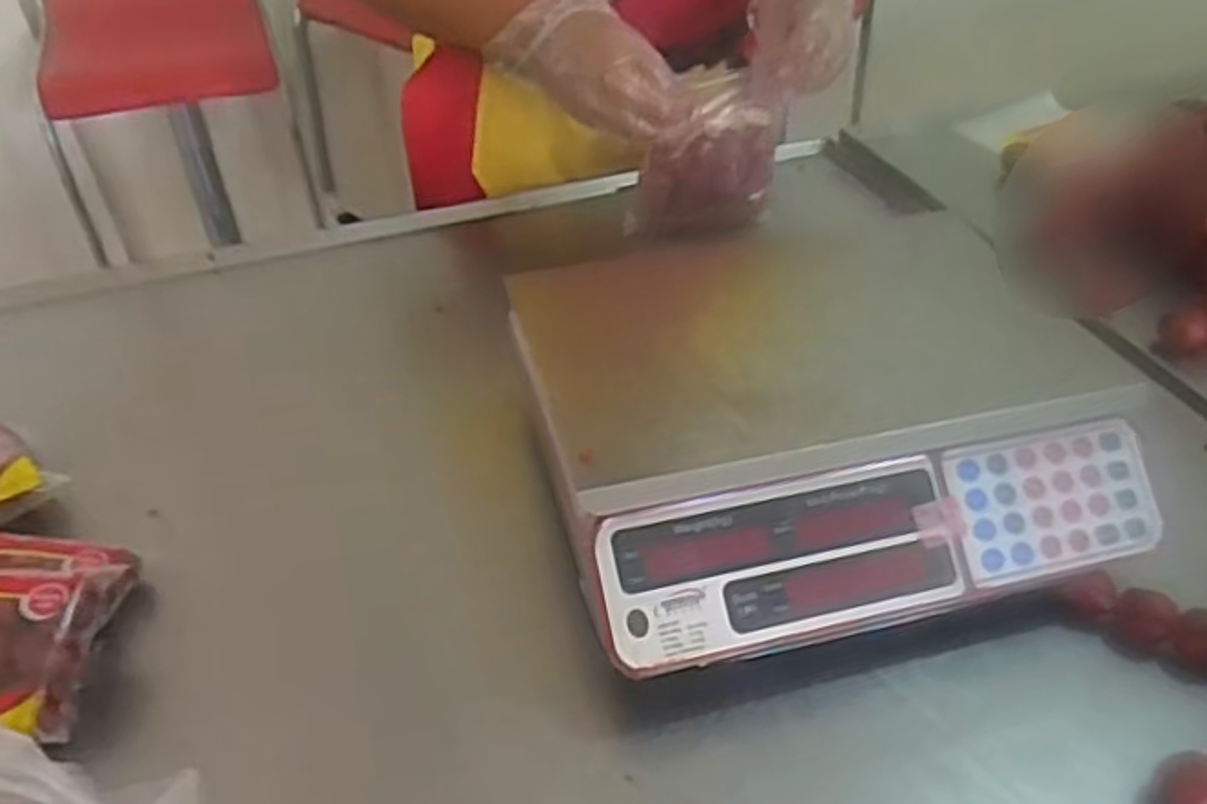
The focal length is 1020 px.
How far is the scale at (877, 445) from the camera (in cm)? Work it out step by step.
Endpoints: (560, 511), (1139, 382)
Actual span: about 39.3 cm
Span in pixels = sqrt((1139 - 560)^2 + (511 - 382)^2) = 593 px
Distance = focal length * actual span / span in pixels = 1020 * 39.3 / 593 = 67.6 cm
